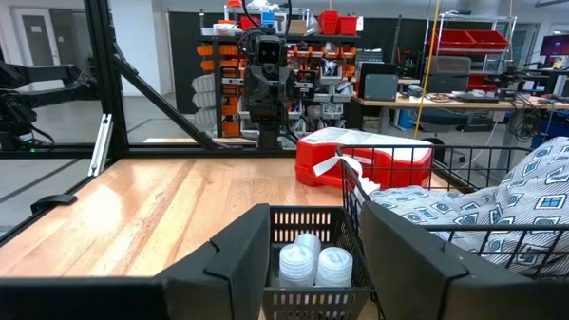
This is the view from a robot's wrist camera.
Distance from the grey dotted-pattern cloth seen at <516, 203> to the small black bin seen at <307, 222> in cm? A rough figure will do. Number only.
24
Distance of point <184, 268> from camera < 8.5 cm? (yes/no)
yes
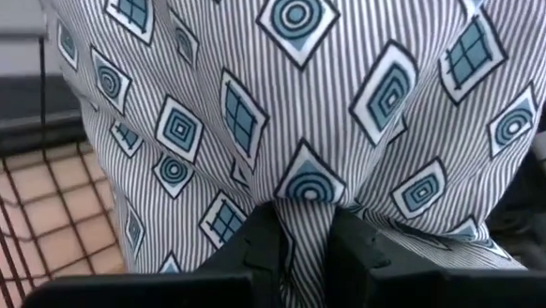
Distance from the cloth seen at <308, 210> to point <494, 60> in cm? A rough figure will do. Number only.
6
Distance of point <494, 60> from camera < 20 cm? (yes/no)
yes
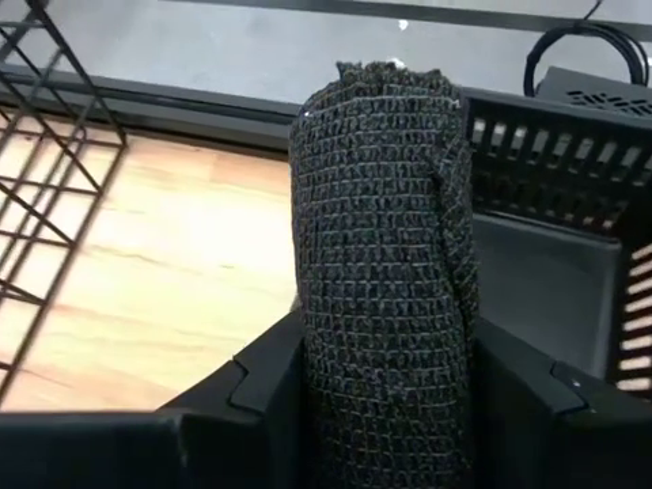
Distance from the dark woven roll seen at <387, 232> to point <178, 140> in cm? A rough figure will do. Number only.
18
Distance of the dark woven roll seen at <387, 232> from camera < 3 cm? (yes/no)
no
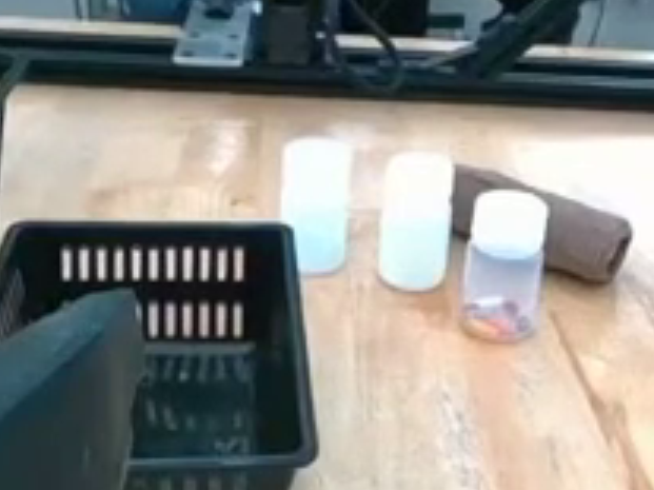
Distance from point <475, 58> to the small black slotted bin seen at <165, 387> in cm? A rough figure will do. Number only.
44
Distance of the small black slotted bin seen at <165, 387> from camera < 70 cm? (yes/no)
yes
